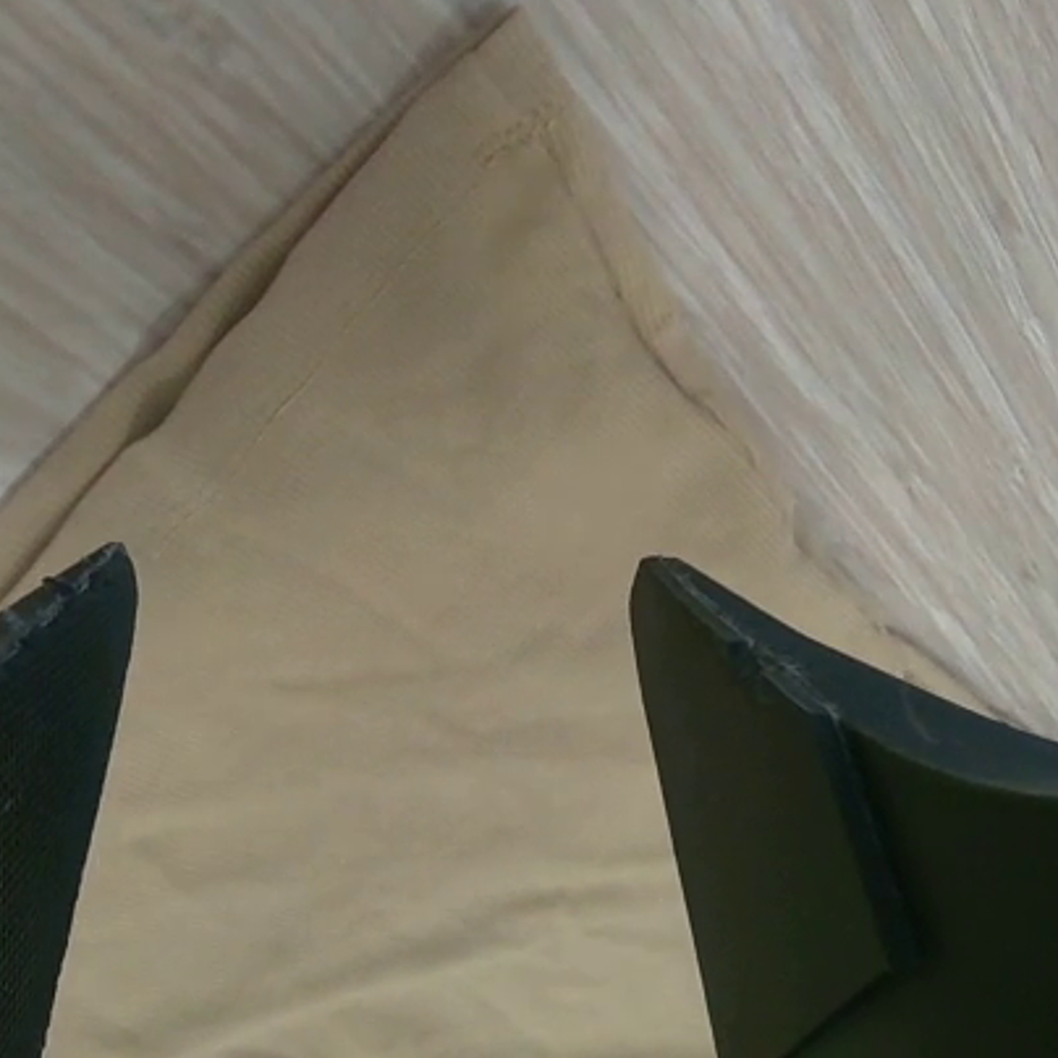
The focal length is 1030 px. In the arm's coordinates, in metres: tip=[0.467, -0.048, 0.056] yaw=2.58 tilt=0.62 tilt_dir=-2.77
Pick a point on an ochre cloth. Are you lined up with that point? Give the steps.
Ochre cloth: pixel (386, 828)
Going straight down, the gripper lands at: (307, 471)
Gap right in the picture ≈ 0.016 m
Gap up in the picture ≈ -0.090 m
Picture right, in the arm's axes = (cos(yaw), sin(yaw)) = (cos(2.58), sin(2.58)) = (-0.846, 0.533)
Picture up, in the arm's axes = (-sin(yaw), cos(yaw)) = (-0.533, -0.846)
Move = gap right × picture right + gap up × picture up = 0.016 × (-0.846, 0.533) + (-0.090) × (-0.533, -0.846) = (0.034, 0.085) m
Target = tip + move = (0.467, -0.048) + (0.034, 0.085) = (0.501, 0.037) m
Distance to move = √(0.034² + 0.085²) = 0.092 m
Lined up (within 0.02 m)? 0.092 ≥ 0.02, so no
